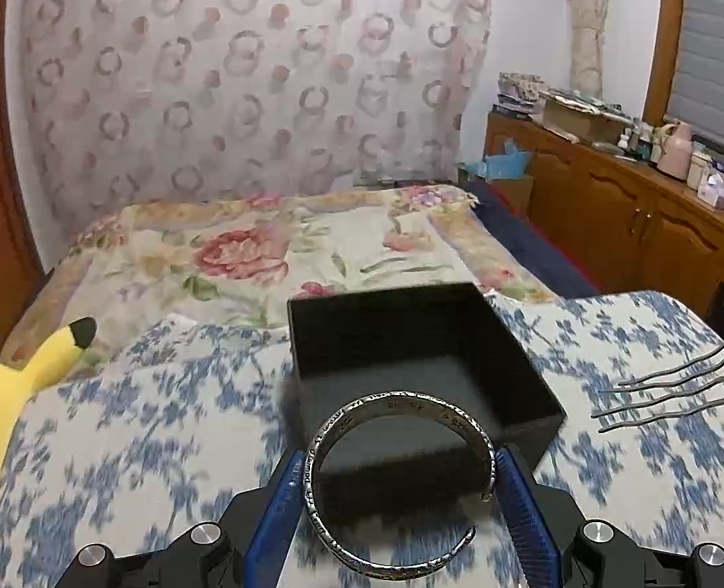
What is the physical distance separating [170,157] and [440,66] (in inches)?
54.70

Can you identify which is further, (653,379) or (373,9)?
(373,9)

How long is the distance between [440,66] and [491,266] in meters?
1.392

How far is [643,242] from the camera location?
124.4 centimetres

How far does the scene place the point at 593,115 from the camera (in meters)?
1.405

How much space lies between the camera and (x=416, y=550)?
176mm

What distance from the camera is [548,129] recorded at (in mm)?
1674

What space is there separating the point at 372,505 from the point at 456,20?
2.205m

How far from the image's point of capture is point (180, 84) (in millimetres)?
1586

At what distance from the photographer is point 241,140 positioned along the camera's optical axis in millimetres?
1831

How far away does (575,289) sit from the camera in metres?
0.919

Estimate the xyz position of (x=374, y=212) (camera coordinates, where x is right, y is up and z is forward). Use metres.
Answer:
(0.035, 0.255, 1.265)

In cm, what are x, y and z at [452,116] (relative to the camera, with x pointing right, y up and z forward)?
(45.6, 95.9, 200.5)

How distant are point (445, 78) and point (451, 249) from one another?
4.271 ft

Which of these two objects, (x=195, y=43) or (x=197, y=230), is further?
(x=195, y=43)

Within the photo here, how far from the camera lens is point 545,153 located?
1.709 m

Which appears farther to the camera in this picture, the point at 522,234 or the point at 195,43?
the point at 195,43

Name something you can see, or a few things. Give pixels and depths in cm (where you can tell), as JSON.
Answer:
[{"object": "silver cuff bangle", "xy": [400, 483]}, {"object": "blue floral tablecloth", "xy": [138, 430], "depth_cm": 23.5}, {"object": "open black box", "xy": [417, 364], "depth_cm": 29.3}]
